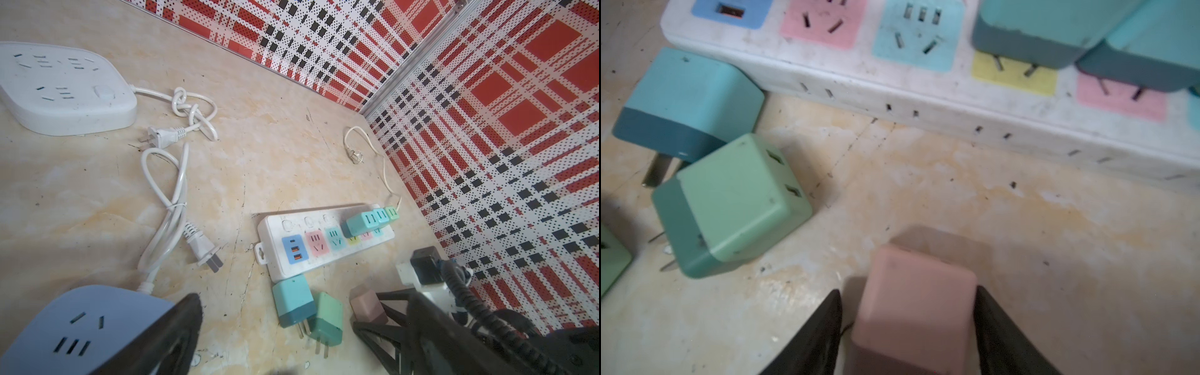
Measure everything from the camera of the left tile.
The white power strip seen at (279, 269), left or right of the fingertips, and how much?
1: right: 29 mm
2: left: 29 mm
2
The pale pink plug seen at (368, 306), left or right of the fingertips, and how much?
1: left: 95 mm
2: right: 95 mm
2
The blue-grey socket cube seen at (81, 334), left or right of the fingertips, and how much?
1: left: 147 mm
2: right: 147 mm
1
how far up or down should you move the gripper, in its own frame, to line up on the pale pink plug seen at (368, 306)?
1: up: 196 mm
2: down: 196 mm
2
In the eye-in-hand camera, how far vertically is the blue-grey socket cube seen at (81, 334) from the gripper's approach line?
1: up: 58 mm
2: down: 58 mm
2
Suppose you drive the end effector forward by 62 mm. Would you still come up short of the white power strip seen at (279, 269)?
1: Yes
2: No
1
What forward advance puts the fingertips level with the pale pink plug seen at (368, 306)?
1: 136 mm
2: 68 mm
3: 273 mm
1
